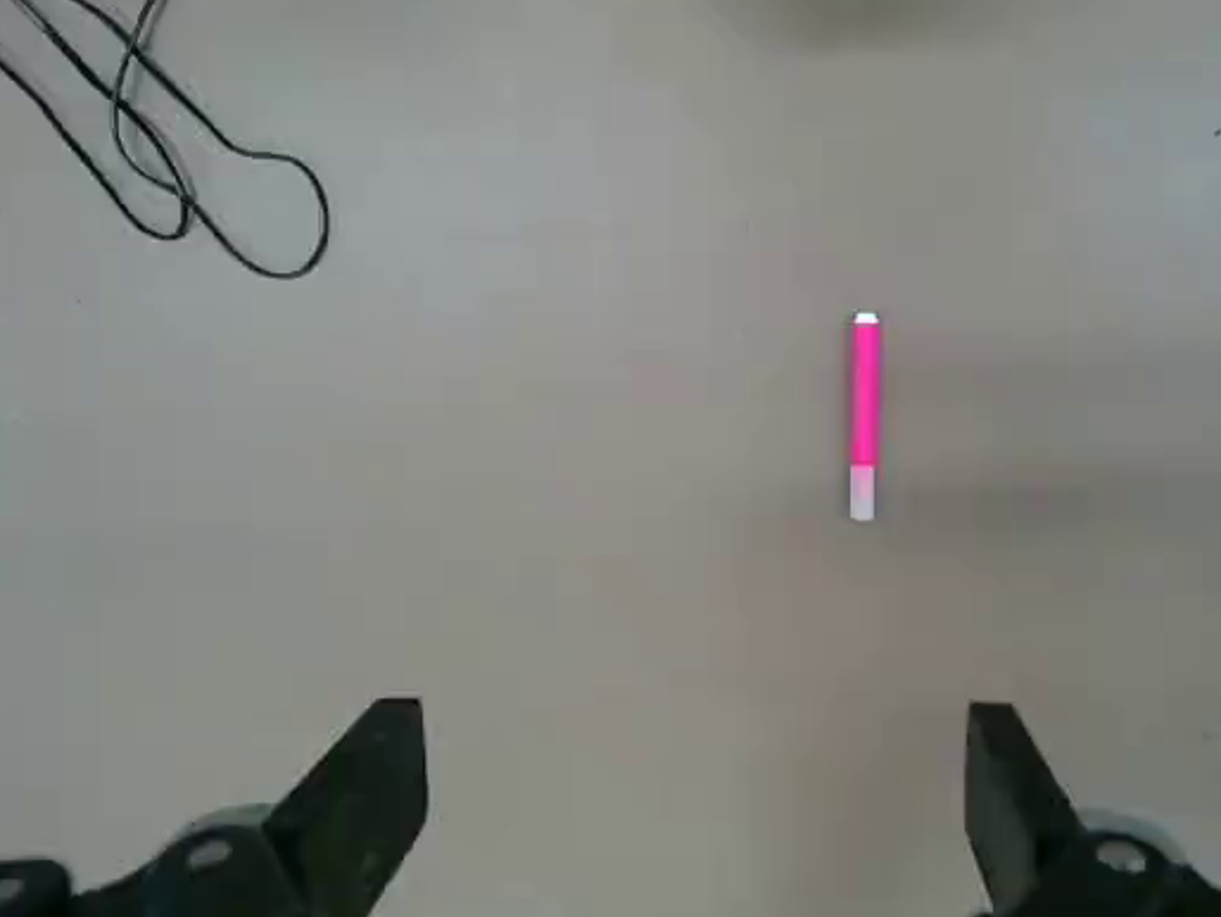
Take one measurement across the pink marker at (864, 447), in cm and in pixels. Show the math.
True size ≈ 13.4 cm
Endpoints: (864, 312), (864, 521)
Size in the image = 521 - 312 = 209 px
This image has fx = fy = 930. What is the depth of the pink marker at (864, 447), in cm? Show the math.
Depth = focal length * true size / size in the image = 930 * 13.4 / 209 = 59.6 cm
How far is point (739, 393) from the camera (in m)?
0.596
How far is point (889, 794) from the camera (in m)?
0.638
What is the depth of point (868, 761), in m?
0.634
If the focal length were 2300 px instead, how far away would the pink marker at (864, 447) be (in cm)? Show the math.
Depth = focal length * true size / size in the image = 2300 * 13.4 / 209 = 147.5 cm
